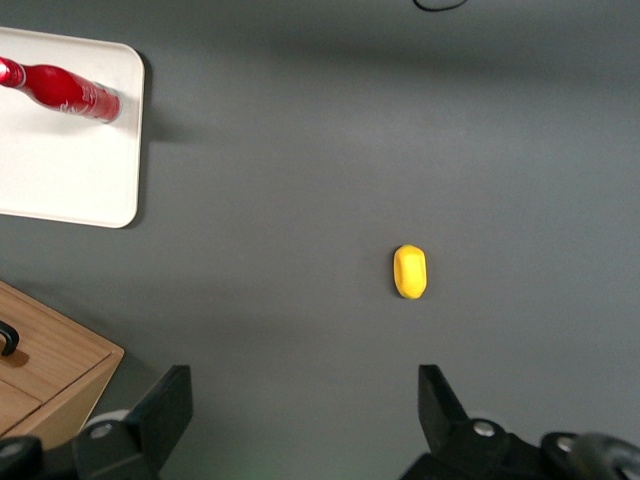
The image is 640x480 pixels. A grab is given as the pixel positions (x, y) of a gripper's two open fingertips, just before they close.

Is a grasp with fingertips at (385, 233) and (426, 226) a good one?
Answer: No

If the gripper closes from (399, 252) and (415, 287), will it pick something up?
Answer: No

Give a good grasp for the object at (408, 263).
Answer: [[387, 271], [428, 268]]

